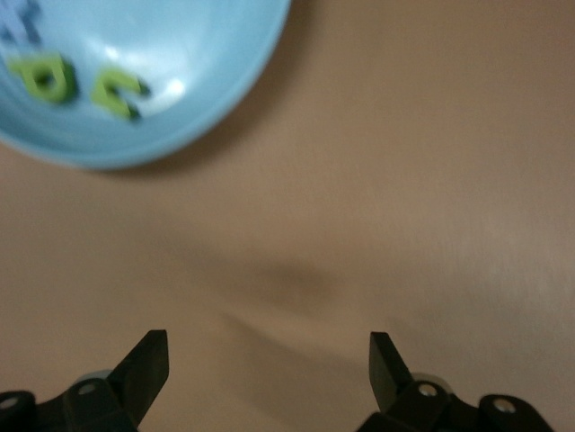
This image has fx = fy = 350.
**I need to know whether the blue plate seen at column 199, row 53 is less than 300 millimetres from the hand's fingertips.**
yes

